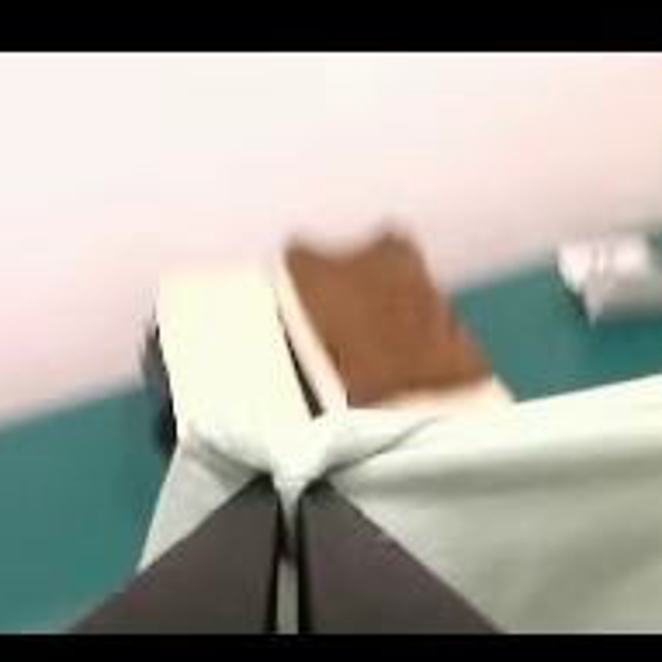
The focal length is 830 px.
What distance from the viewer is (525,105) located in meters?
1.013

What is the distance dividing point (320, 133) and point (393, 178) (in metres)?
0.116

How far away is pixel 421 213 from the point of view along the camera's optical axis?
3.442 ft

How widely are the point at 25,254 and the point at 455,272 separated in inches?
21.41

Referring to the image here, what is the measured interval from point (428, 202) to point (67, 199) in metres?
0.433

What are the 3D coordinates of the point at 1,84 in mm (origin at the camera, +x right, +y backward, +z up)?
(-315, -794, 236)

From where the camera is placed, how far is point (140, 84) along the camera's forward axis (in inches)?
33.05

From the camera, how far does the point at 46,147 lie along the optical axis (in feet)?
2.764

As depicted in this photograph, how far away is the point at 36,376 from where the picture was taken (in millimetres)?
978

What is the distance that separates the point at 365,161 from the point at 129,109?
0.279m

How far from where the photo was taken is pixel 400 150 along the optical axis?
3.244 ft

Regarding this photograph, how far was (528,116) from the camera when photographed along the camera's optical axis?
1.023m

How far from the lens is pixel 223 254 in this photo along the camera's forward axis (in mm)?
981

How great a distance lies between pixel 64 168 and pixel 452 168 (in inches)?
17.99

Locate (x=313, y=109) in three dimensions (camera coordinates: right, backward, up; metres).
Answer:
(-0.019, -0.919, 0.243)

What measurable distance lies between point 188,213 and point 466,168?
346 mm

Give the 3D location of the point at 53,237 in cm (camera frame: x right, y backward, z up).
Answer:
(-30.2, -89.9, 10.2)

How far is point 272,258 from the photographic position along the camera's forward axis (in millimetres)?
1006
